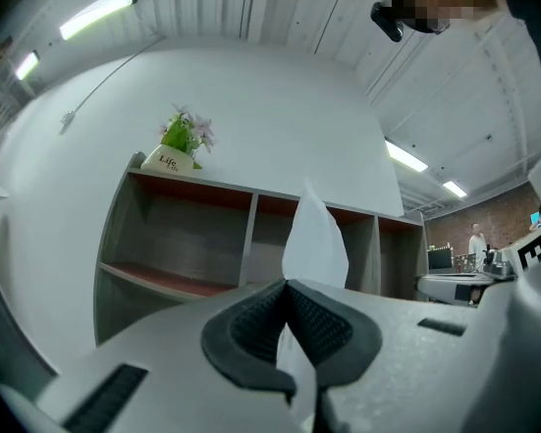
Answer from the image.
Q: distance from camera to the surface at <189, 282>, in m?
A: ~0.301 meters
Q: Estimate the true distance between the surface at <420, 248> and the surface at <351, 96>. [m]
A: ~0.993 meters
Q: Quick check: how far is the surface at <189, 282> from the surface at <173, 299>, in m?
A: ~0.095 meters
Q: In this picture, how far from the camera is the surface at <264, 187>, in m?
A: ~0.445 meters
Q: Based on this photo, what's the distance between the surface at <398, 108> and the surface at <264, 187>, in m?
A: ~2.099 meters
